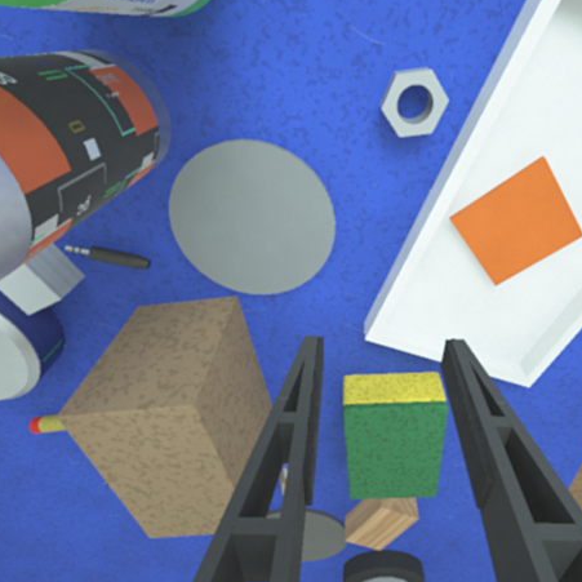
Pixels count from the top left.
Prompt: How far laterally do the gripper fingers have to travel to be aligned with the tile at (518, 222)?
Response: right 81 mm

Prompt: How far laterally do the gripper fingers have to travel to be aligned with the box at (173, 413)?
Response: left 87 mm

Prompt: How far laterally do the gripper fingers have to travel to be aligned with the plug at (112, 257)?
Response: left 142 mm

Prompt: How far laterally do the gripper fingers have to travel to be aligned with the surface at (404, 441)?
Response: right 29 mm

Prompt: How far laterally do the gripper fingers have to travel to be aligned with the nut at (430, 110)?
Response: right 27 mm

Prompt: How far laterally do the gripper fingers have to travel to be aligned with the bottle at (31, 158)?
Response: left 95 mm

